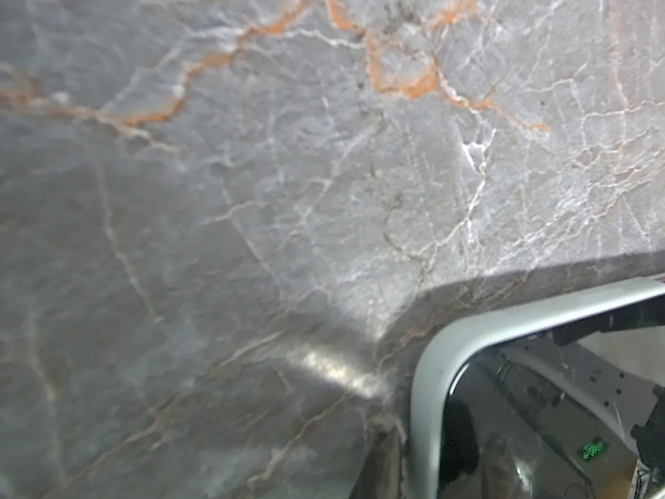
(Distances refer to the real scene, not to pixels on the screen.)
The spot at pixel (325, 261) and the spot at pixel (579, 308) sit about 6.8 cm from each other.
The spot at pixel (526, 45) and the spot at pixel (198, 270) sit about 8.2 cm from each other.
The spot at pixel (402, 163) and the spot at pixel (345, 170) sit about 1.2 cm from each other.
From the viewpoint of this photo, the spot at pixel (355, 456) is 10.2 cm away.
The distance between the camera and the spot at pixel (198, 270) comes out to 8.2 cm.
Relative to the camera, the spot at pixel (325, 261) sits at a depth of 8.9 cm.
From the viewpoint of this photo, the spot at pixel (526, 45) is 9.3 cm away.
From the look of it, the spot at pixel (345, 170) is 8.6 cm from the camera.
